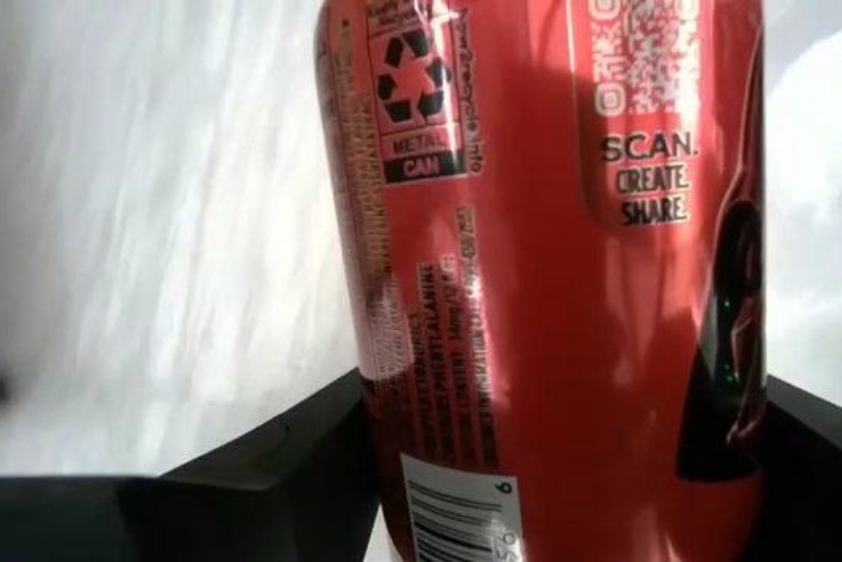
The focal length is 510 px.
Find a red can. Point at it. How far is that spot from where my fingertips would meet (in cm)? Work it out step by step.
Where the fingertips would meet: pixel (542, 374), depth ≈ 11.0 cm
Red can: pixel (545, 122), depth ≈ 5.4 cm
Forward = object depth − fingertip depth = 5.4 − 11.0 = -5.6 cm
Right of the fingertips ≈ -0.5 cm
Down from the fingertips ≈ -3.7 cm
Straight-line distance = √(forward² + right² + down²) = √((-5.6)² + (-0.5)² + (-3.7)²) = 6.7 cm
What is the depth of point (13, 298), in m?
0.143
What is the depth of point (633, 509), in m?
0.061
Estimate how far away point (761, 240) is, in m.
0.065
